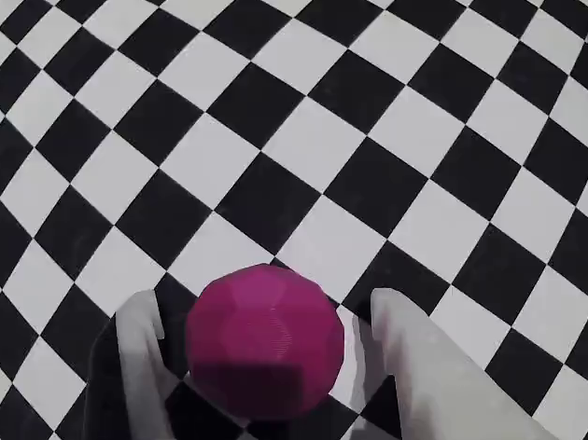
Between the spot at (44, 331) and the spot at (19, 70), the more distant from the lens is the spot at (19, 70).
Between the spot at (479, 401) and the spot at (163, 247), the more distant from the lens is the spot at (163, 247).
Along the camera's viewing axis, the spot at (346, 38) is 14.3 cm out.
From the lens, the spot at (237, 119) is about 13.7 cm away.
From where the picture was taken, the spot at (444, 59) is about 14.0 cm away.
